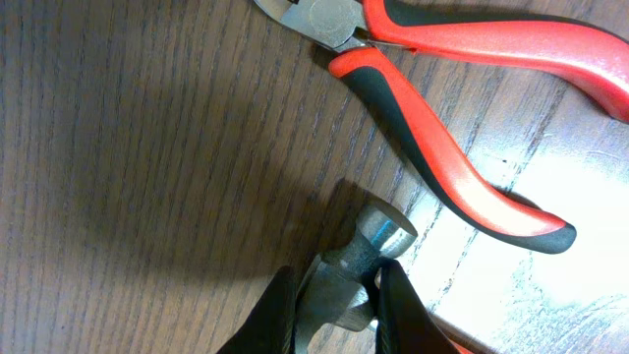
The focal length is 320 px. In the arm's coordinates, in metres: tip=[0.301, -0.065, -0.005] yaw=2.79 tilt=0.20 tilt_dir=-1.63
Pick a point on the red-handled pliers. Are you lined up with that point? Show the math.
Red-handled pliers: pixel (553, 44)
Going straight down, the gripper lands at: (310, 292)
Error right in the picture ≈ 0.056 m
Error up in the picture ≈ 0.068 m
Picture right, in the arm's axes = (cos(yaw), sin(yaw)) = (cos(2.79), sin(2.79)) = (-0.939, 0.344)
Picture up, in the arm's axes = (-sin(yaw), cos(yaw)) = (-0.344, -0.939)
Move = error right × picture right + error up × picture up = 0.056 × (-0.939, 0.344) + 0.068 × (-0.344, -0.939) = (-0.076, -0.045) m
New position = tip + move = (0.301, -0.065) + (-0.076, -0.045) = (0.225, -0.110) m
Distance to move = √((-0.076)² + (-0.045)²) = 0.088 m
Lined up (within 0.02 m)? 0.088 ≥ 0.02, so no
